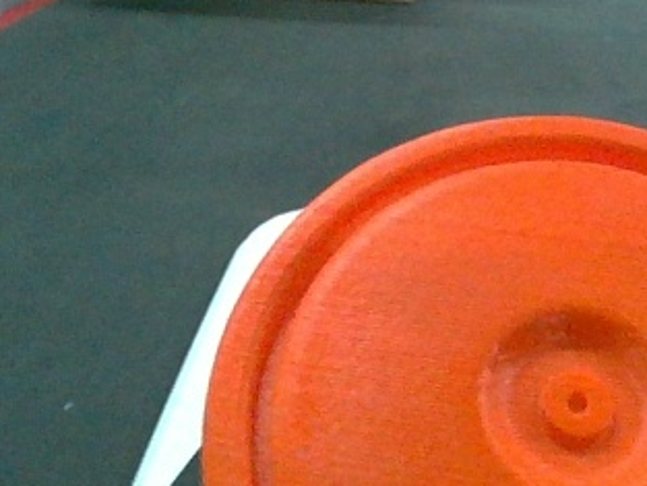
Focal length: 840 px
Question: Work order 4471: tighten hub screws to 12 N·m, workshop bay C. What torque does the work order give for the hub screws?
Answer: The work order gives a torque of 12 N·m.

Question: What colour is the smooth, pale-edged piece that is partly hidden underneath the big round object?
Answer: White

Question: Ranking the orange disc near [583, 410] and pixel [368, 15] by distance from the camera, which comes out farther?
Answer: pixel [368, 15]

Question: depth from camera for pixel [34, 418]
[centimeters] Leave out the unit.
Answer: 46.1

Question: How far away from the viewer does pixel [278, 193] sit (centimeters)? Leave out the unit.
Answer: 68.0

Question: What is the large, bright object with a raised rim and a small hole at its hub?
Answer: An orange disc

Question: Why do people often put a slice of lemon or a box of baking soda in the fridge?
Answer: They do it to help reduce unpleasant smells.

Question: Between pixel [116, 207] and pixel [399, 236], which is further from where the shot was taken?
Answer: pixel [116, 207]

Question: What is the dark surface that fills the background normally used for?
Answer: It is normally used as a surface for people to walk on or for things to rest on.

